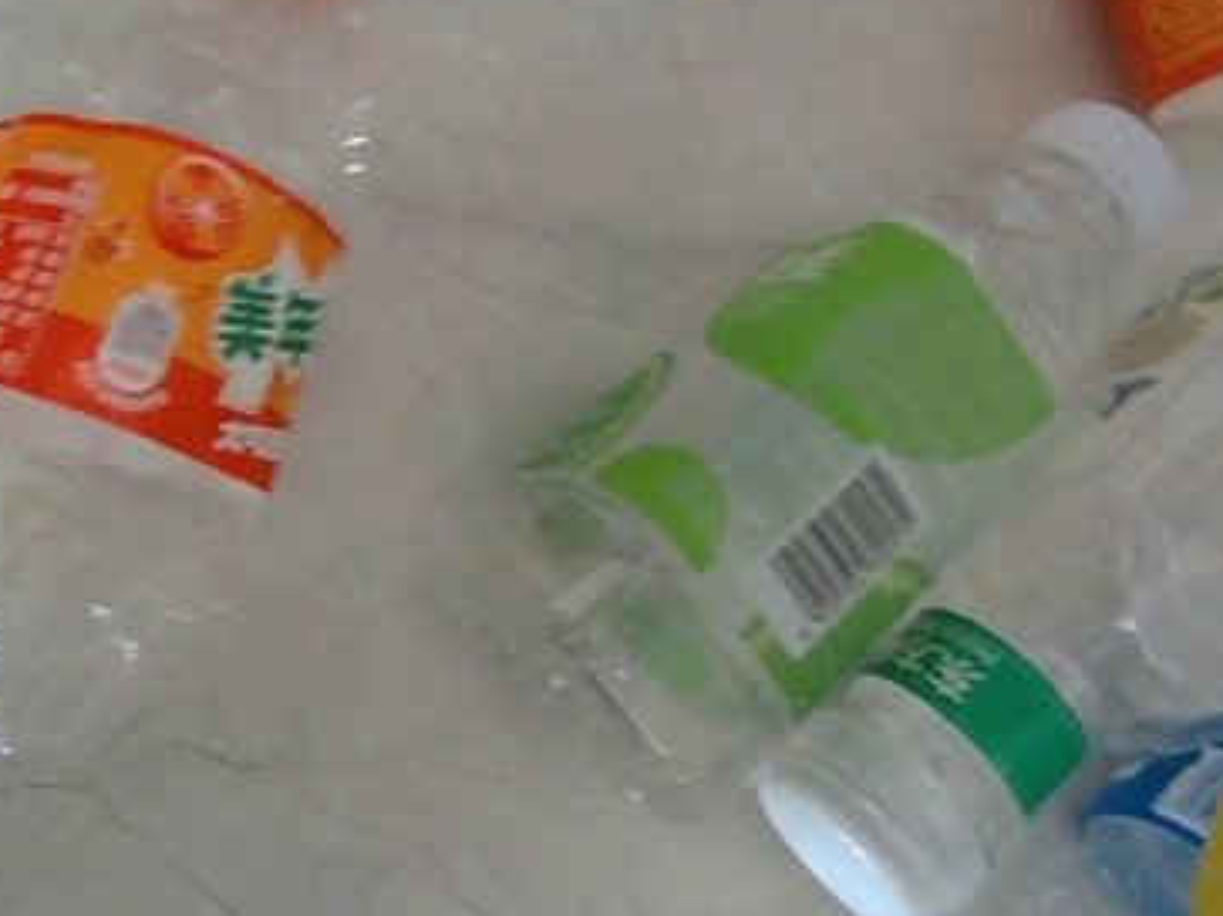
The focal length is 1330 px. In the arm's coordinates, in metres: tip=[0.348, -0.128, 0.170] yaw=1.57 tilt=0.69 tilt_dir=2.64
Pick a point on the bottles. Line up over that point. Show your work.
Bottles: pixel (881, 358)
Spot straight below the gripper: (211, 674)
Error right in the picture ≈ 0.097 m
Error up in the picture ≈ 0.052 m
Picture right, in the arm's axes = (cos(yaw), sin(yaw)) = (cos(1.57), sin(1.57)) = (0.001, 1.000)
Picture up, in the arm's axes = (-sin(yaw), cos(yaw)) = (-1.000, 0.001)
Move = error right * picture right + error up * picture up = 0.097 * (0.001, 1.000) + 0.052 * (-1.000, 0.001) = (-0.052, 0.097) m
New position = tip + move = (0.348, -0.128) + (-0.052, 0.097) = (0.296, -0.031) m
Distance to move = sqrt((-0.052)^2 + 0.097^2) = 0.110 m
Lined up to begin with (within 0.02 m)? 0.110 >= 0.02, so no
